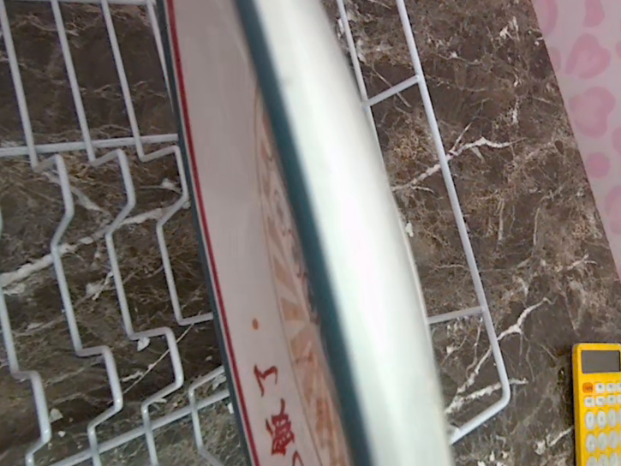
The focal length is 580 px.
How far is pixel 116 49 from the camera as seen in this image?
1.277 feet

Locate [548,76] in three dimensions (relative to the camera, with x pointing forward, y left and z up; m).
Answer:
(0.629, -0.281, 0.173)

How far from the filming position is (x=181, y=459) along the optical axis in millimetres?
368

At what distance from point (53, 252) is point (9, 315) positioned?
3.5cm

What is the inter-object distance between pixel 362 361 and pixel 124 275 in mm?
325

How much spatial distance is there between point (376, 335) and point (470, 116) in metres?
0.519

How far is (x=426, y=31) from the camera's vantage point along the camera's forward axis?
53.6 centimetres

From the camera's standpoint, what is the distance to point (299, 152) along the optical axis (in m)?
0.064

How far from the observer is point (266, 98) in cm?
6.6

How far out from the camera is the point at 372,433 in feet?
0.207

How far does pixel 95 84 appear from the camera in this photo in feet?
1.252

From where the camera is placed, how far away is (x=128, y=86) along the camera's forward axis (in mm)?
391

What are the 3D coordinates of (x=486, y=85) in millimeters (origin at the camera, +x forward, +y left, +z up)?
(569, -184, 145)

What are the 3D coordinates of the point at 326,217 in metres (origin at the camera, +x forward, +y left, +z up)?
(0.064, -0.002, 0.002)

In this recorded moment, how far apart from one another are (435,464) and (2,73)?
1.183 feet

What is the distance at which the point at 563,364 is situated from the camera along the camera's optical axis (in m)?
0.550

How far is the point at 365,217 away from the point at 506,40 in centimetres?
60.8

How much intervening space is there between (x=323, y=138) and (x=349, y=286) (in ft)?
0.051
